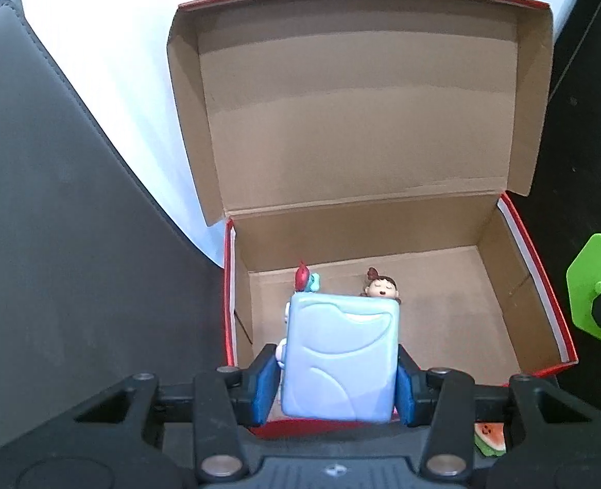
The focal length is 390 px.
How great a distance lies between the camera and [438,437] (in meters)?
0.066

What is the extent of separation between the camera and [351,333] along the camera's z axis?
0.403ft

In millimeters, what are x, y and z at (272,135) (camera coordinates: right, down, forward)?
(-29, -107, 371)

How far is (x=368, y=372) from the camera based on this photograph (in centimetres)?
11.9

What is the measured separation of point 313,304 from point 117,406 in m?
0.070

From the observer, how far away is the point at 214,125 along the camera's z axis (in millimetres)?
362

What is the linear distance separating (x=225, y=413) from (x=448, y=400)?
0.051 metres

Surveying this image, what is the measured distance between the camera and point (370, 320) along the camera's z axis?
12.3cm

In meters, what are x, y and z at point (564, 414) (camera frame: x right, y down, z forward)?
(0.062, 0.040, 0.070)

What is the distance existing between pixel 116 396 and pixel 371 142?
34.3 centimetres

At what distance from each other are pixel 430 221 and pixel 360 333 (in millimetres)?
348

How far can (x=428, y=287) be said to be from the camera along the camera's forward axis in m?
0.461

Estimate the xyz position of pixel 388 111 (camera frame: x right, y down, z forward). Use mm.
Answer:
(83, -129, 355)

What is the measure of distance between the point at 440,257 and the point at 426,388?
41.3cm

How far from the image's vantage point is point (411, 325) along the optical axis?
1.426 ft

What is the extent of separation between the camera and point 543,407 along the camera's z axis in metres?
0.076

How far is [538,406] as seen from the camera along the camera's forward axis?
0.252 ft
